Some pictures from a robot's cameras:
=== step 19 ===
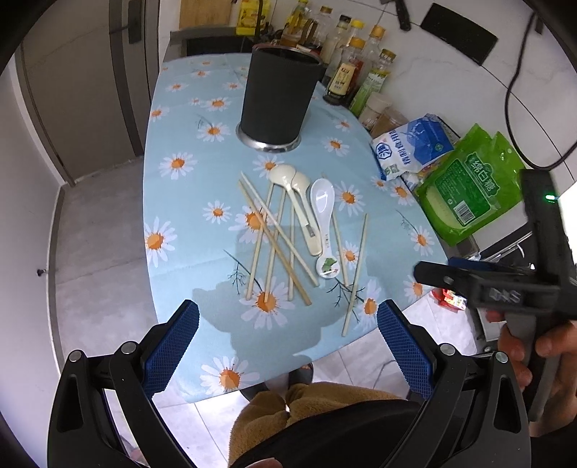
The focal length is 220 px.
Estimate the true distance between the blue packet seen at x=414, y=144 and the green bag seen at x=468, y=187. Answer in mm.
141 millimeters

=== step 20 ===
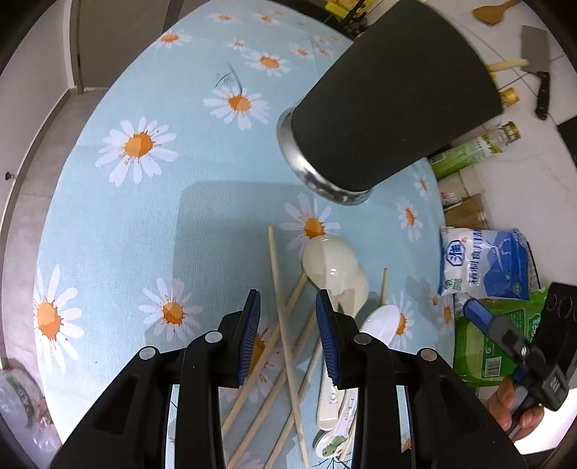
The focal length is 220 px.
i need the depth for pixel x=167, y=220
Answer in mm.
122 millimeters

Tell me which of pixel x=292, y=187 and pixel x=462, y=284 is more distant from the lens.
pixel x=462, y=284

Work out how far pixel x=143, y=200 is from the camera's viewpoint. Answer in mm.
116 millimeters

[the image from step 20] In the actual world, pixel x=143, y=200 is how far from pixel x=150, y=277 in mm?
48 millimeters

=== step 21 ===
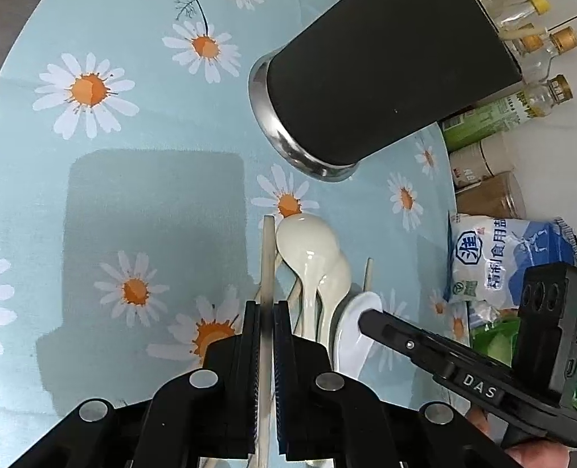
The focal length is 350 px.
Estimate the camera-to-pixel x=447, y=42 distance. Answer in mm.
148 millimeters

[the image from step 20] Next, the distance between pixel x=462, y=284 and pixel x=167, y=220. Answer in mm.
357 millimeters

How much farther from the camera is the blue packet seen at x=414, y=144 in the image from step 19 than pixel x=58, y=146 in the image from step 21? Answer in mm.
217 millimeters

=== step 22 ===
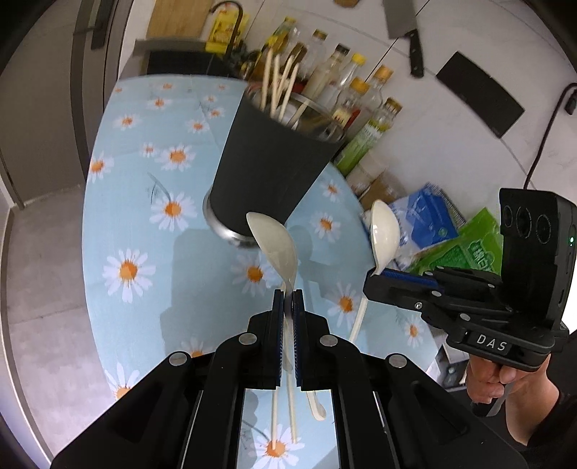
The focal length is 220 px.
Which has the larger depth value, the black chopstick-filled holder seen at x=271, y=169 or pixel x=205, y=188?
pixel x=205, y=188

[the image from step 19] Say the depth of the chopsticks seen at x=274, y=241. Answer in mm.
275 millimeters

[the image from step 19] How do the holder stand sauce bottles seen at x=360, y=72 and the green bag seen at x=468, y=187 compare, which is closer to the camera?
the green bag

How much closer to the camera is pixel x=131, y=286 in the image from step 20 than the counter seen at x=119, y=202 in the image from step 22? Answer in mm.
120 millimeters

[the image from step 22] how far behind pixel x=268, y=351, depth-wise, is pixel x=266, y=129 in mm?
81 millimeters

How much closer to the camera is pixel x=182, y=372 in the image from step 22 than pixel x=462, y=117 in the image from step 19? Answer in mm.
227 millimeters

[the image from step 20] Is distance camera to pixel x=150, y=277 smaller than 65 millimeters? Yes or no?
no

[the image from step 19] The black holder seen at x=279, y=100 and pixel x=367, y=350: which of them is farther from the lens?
pixel x=367, y=350

